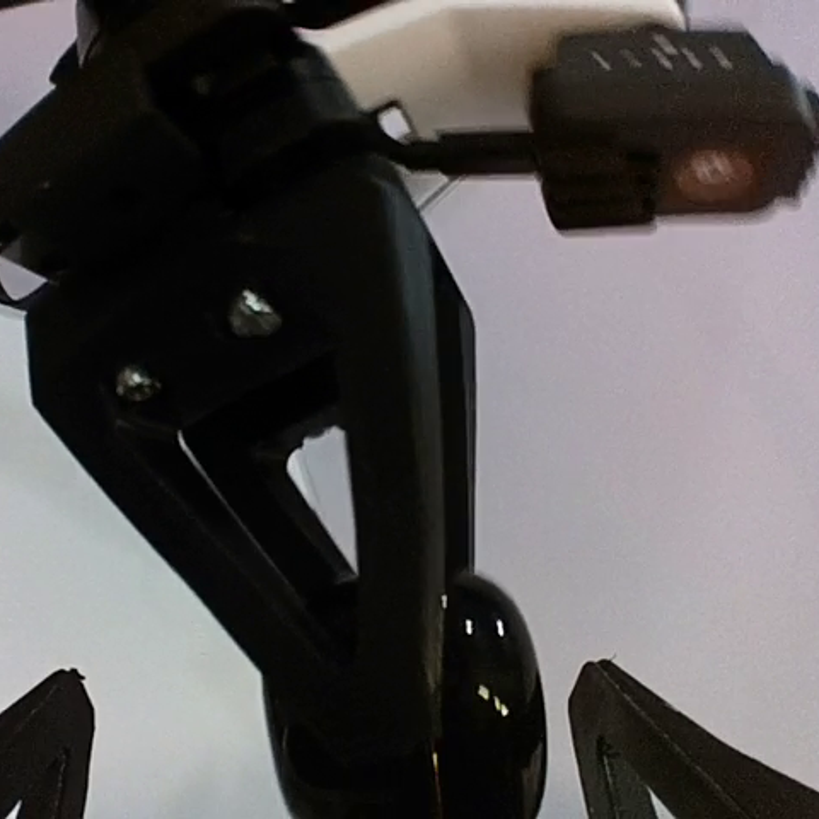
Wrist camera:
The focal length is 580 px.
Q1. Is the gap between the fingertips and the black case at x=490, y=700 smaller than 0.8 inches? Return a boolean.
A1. False

